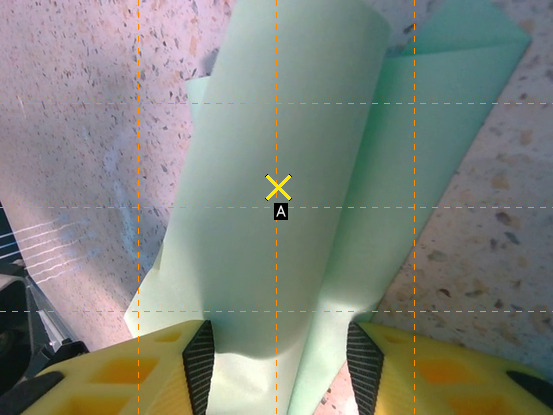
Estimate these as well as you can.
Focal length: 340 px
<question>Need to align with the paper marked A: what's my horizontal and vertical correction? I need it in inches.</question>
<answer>You point straight at the paper marked A after moving 0.0 inches left and 1.7 inches up.</answer>
